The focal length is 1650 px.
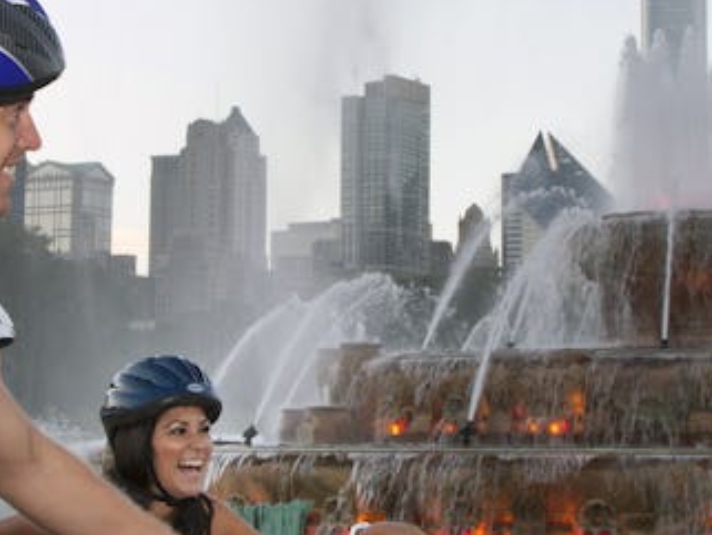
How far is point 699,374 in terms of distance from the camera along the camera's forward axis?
2369cm

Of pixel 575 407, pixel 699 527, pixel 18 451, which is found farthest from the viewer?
pixel 575 407

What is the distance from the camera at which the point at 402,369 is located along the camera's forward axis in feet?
84.2

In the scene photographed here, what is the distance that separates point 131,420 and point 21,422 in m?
1.63

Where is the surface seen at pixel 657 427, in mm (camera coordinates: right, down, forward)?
(4369, 2314, 23791)

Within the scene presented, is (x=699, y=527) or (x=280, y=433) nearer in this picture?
(x=699, y=527)

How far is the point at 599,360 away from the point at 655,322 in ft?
28.2

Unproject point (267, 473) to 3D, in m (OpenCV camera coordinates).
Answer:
(-1.14, 2.67, 21.32)

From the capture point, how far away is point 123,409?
491 cm

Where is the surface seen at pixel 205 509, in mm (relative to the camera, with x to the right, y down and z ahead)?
(-464, 746, 5084)

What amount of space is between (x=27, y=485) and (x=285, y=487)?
59.4 ft

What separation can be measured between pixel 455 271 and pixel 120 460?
1289 inches

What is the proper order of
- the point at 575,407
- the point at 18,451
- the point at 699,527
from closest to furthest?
the point at 18,451 → the point at 699,527 → the point at 575,407

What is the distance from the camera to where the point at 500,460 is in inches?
815

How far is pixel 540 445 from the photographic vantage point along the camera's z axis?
78.3ft

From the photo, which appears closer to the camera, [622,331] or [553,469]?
[553,469]

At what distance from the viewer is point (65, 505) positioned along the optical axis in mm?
3284

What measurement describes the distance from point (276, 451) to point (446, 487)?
2445 mm

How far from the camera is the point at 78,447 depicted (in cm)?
2946

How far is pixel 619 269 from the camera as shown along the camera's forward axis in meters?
31.6

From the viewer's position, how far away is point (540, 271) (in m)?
34.4

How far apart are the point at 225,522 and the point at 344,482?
646 inches
